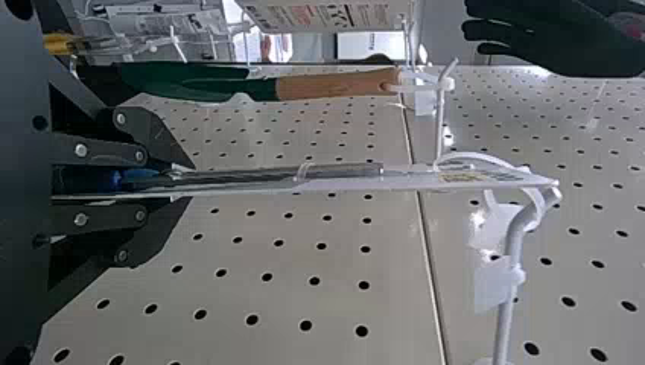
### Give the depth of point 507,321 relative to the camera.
0.114 m

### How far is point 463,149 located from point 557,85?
0.270 m

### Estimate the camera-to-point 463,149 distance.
0.321 m

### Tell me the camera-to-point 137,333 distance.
0.169 m

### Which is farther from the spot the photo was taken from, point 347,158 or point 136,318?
point 347,158

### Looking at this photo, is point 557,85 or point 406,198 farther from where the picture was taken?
point 557,85

